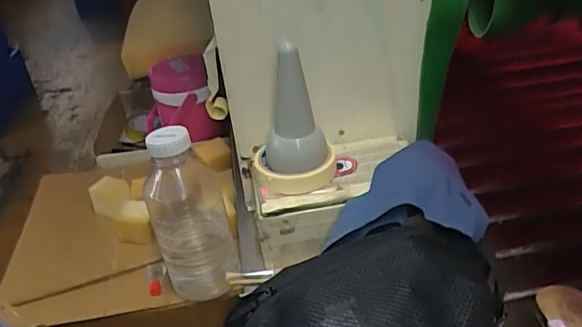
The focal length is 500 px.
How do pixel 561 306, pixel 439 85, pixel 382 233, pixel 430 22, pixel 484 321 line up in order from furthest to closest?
pixel 439 85 → pixel 430 22 → pixel 561 306 → pixel 382 233 → pixel 484 321

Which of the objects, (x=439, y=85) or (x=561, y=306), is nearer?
(x=561, y=306)

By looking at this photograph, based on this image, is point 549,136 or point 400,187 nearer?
point 400,187

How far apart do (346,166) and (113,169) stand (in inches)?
19.28

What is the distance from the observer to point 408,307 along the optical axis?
39.7 centimetres

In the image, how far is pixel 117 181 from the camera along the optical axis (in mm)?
799

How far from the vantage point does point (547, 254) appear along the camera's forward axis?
62.4 cm

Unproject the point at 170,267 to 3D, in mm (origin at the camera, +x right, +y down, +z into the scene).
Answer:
(-152, 131, 630)

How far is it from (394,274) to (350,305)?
45 millimetres

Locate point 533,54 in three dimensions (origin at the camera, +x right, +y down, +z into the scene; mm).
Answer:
(513, -231, 1056)

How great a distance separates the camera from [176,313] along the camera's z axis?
25.54 inches

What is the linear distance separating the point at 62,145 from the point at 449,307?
2.63m

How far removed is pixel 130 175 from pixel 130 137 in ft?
0.77

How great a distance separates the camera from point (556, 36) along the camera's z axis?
114.8 cm

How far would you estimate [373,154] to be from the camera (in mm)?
583

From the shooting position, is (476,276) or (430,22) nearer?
(476,276)

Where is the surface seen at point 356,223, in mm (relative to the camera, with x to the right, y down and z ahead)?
(63, 58, 482)

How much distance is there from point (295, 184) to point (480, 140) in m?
0.44

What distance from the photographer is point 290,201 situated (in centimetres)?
52.7

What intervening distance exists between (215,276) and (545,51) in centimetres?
86.4

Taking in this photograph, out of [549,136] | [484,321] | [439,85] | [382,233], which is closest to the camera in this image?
[484,321]

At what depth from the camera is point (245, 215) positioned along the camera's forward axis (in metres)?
0.66

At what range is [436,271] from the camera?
1.348 feet
